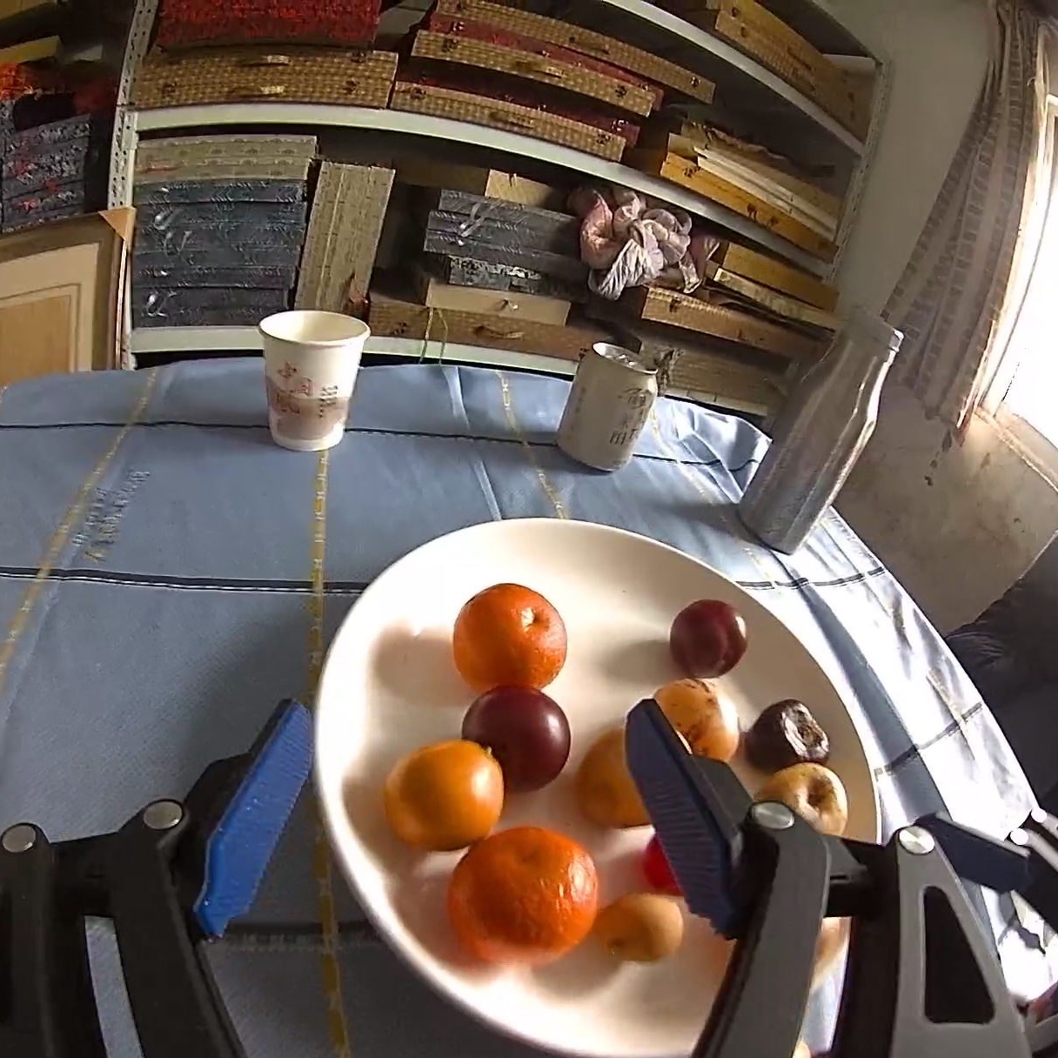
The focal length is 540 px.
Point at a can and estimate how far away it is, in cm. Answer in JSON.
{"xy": [612, 394], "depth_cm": 36.5}
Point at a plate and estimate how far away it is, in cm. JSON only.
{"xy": [390, 693], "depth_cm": 20.3}
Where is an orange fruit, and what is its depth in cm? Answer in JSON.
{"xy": [520, 897], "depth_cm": 12.4}
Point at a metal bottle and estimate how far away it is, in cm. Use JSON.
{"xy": [825, 425], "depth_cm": 32.8}
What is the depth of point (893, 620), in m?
0.344
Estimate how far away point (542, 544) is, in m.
0.272
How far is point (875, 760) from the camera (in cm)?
23.7
